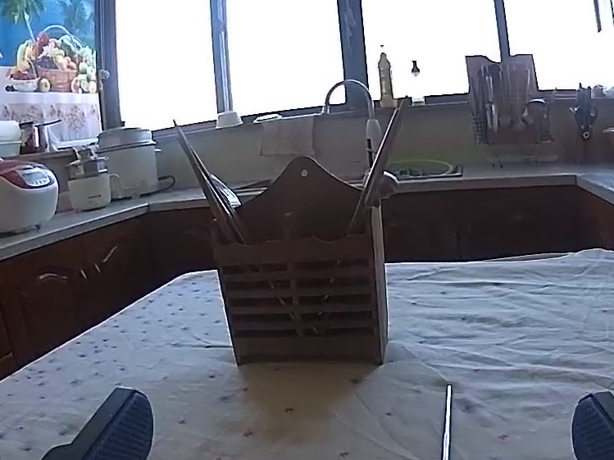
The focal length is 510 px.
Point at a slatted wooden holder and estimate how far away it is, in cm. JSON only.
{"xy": [309, 296], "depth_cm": 44.1}
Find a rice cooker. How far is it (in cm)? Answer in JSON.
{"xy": [0, 196], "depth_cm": 115.0}
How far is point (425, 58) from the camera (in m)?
2.085
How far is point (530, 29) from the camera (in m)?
1.969
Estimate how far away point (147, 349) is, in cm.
49.9
